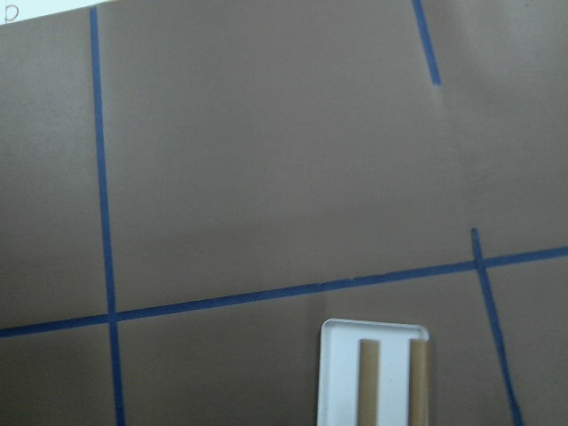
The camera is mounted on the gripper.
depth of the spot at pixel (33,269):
460 mm.
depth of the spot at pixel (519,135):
433 mm.
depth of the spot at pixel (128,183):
463 mm.
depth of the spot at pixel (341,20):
467 mm.
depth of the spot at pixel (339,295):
428 mm.
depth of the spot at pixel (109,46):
487 mm.
